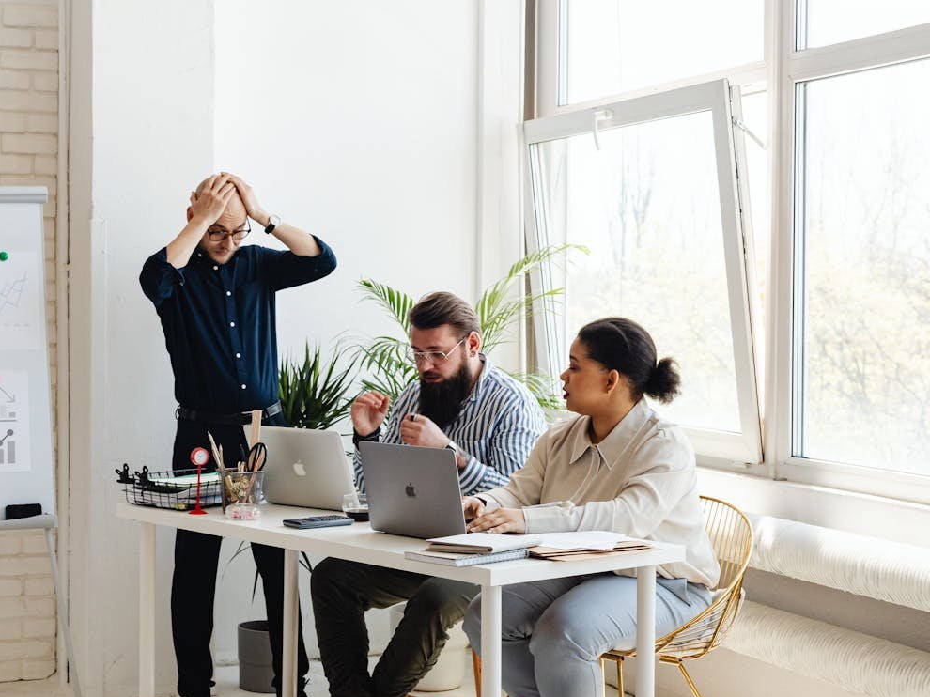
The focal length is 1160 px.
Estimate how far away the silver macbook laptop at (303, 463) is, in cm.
321.3
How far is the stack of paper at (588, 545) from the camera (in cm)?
266.6
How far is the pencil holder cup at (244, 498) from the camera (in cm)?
315.4
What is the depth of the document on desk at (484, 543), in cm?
260.5
